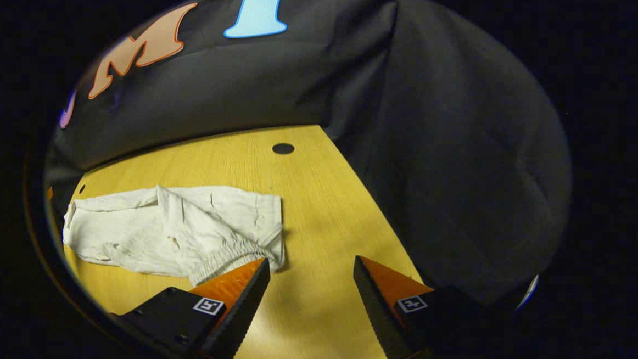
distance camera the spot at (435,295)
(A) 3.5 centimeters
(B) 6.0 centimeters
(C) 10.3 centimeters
B
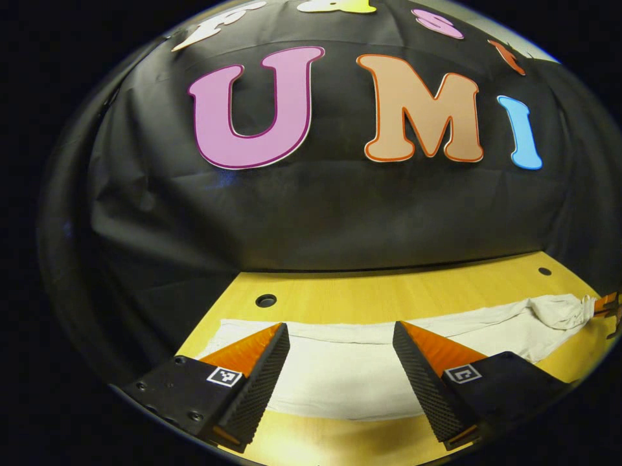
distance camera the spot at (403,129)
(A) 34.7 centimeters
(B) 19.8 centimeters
A
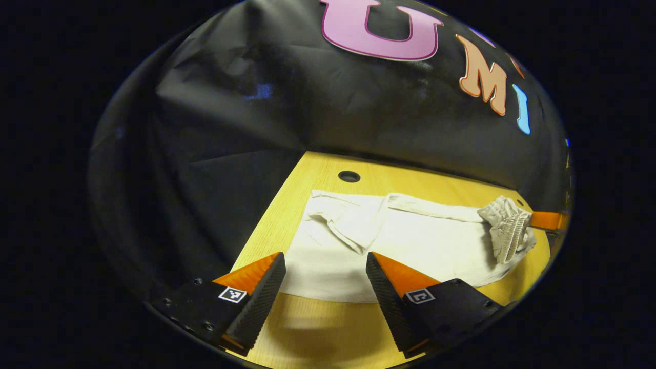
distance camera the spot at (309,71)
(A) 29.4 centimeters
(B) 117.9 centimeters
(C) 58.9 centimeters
A
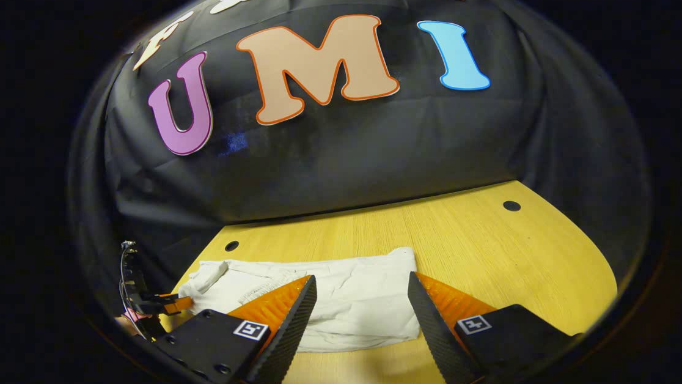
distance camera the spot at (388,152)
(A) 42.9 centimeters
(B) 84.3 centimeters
A
